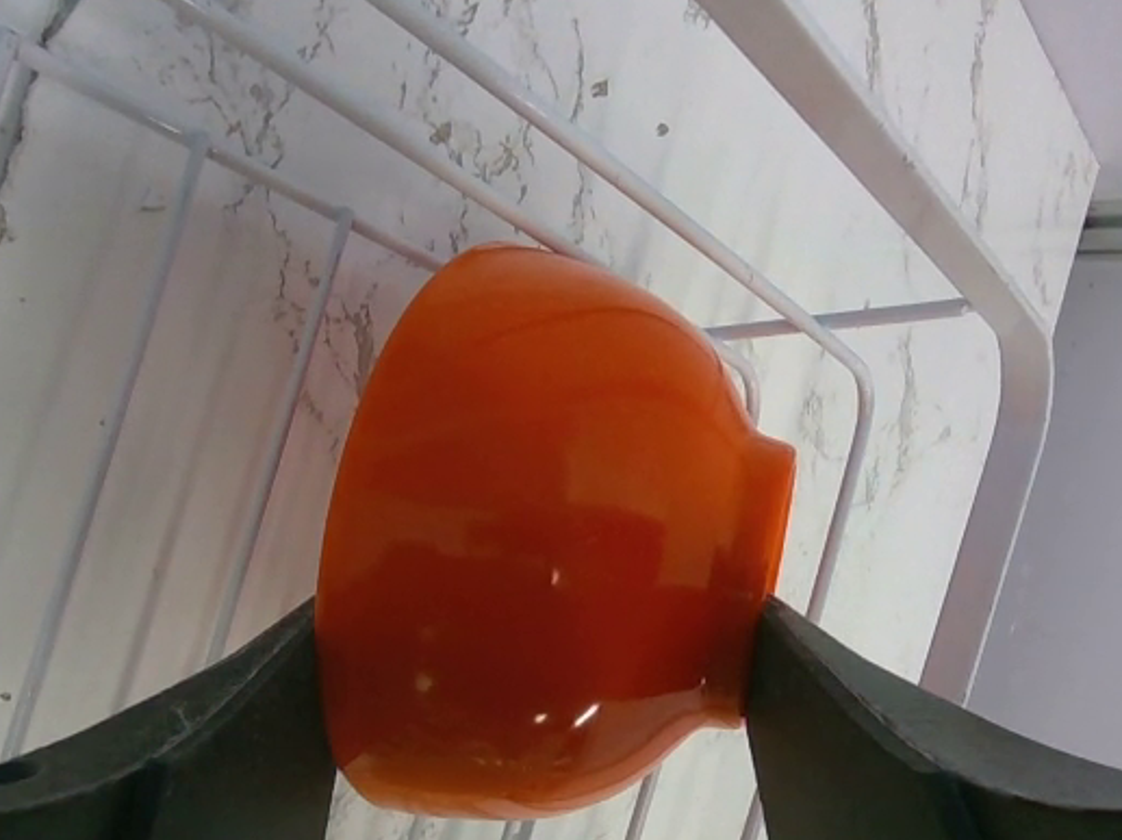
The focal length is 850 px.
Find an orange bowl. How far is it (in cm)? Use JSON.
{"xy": [554, 537], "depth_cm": 11.9}
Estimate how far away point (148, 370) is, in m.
0.17
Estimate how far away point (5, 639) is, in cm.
15.7
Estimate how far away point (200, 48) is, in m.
0.16
